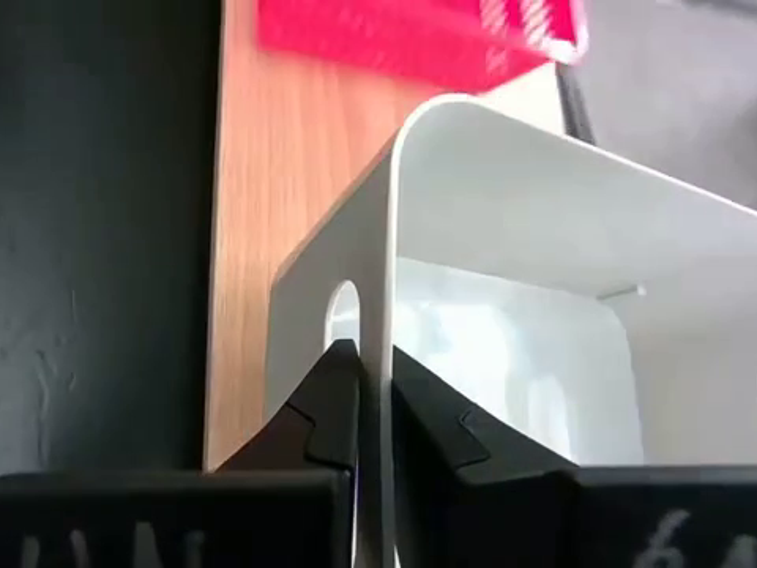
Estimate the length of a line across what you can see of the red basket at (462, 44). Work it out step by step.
Real size ≈ 16.1 cm
Opposite edges: (264, 45), (585, 45)
Size in pixels = 585 - 264 = 321 px
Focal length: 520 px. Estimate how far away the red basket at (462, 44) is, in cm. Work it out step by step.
Depth = focal length × real size / size in pixels = 520 × 16.1 / 321 = 26.1 cm
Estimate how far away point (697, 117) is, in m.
1.812
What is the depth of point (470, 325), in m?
0.202
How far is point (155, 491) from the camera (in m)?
0.034
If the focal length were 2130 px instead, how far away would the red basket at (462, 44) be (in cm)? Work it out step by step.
Depth = focal length × real size / size in pixels = 2130 × 16.1 / 321 = 106.8 cm
